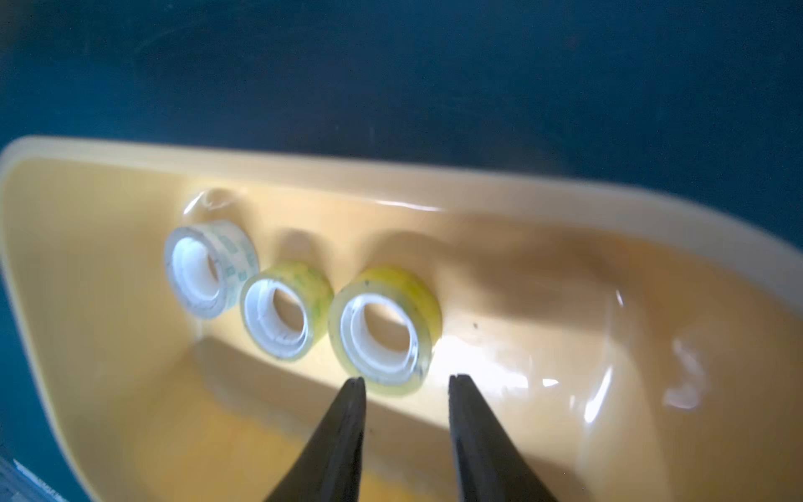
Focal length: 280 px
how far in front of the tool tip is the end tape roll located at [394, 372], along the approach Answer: Looks like 1.7 centimeters.
